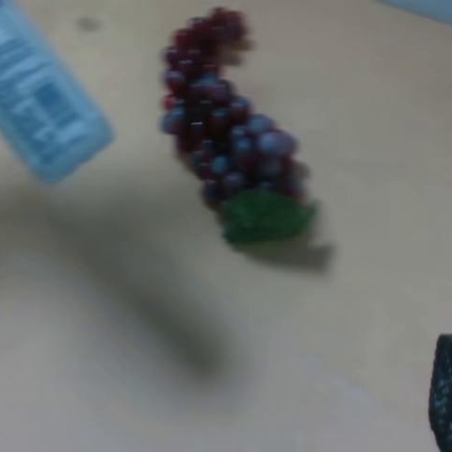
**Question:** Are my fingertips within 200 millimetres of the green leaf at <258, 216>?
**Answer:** No.

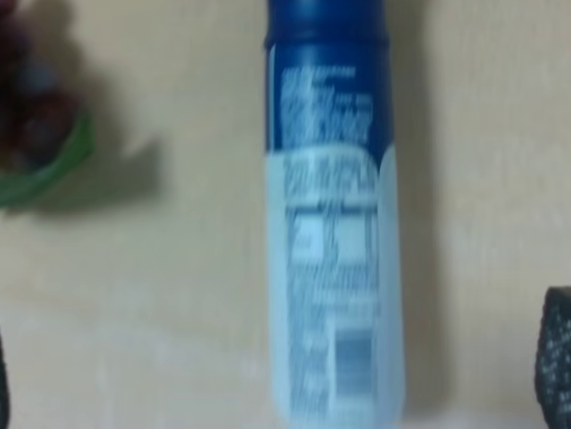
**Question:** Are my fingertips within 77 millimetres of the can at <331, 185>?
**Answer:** No.

